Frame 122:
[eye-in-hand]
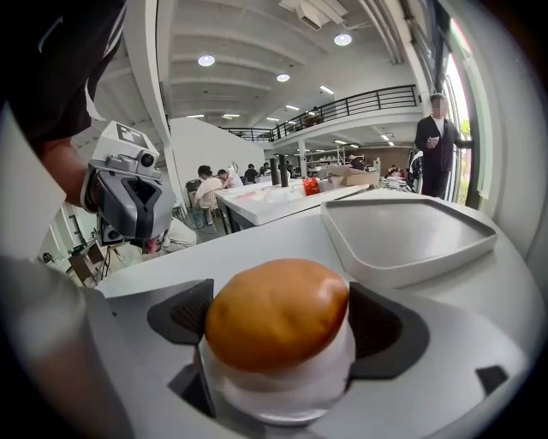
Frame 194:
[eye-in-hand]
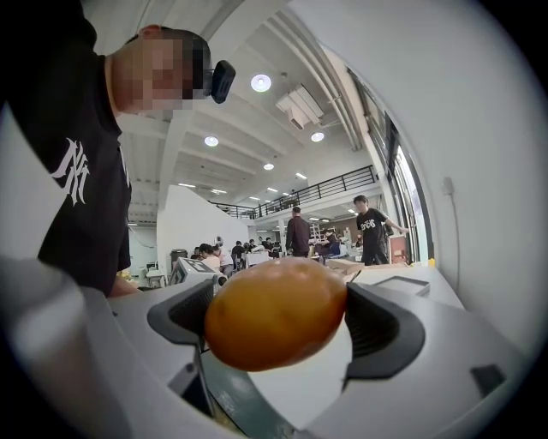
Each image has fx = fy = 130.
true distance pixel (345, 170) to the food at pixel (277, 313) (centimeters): 641
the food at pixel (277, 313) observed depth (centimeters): 6
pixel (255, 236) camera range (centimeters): 747
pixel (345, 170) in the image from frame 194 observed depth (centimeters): 522
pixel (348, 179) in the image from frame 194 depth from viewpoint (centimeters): 521
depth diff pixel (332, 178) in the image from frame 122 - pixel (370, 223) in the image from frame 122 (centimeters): 42
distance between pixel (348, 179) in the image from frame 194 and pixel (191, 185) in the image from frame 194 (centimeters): 819
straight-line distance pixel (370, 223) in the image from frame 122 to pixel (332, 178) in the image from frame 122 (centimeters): 49
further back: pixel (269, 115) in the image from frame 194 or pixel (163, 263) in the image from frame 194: pixel (269, 115) in the image from frame 194
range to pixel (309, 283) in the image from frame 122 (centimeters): 7
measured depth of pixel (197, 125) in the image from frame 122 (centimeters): 363
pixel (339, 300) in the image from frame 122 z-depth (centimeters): 7
